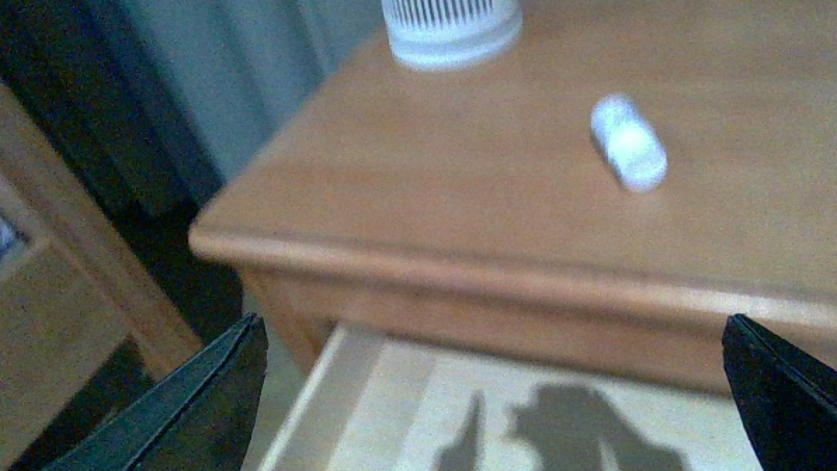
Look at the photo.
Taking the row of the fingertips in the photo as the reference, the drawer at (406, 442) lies below it.
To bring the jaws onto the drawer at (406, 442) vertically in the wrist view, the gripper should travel 279 millimeters down.
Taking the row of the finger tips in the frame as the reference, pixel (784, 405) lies below it.
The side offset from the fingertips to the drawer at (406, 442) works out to 37 millimeters to the left.
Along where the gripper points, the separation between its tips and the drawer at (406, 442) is 191 millimeters.
